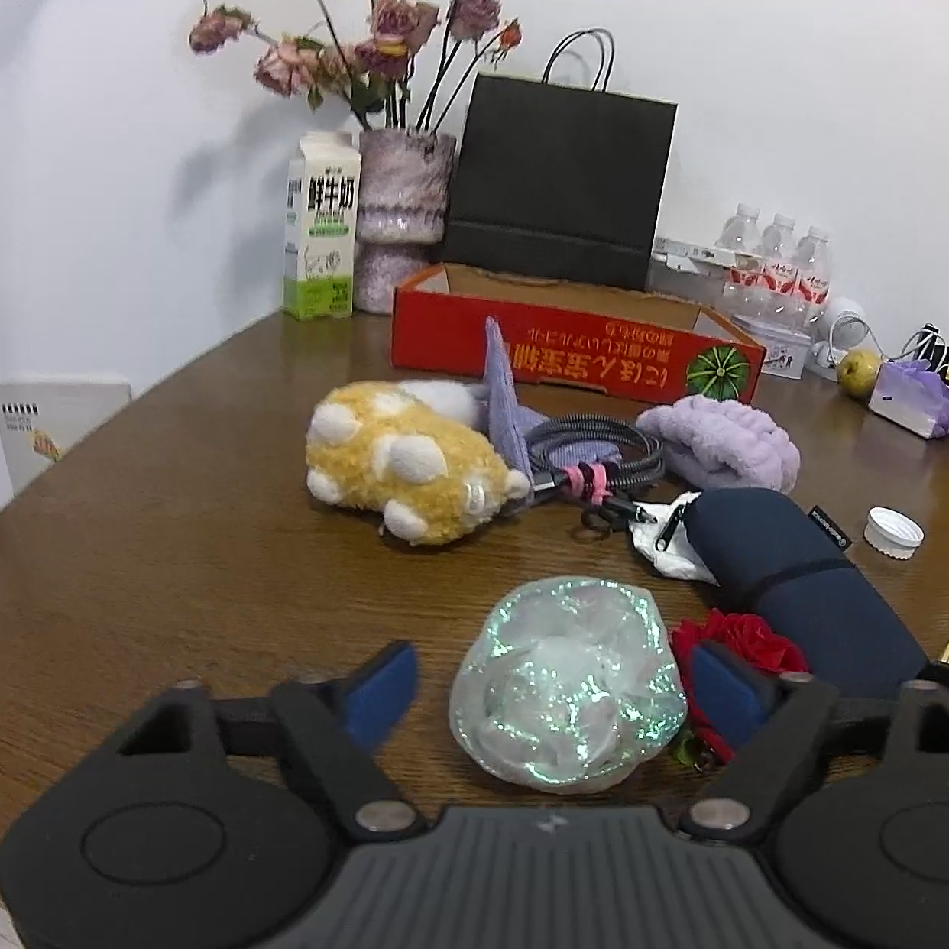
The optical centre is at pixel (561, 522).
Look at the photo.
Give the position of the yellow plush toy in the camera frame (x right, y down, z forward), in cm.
[-7.3, -2.5, 23.2]

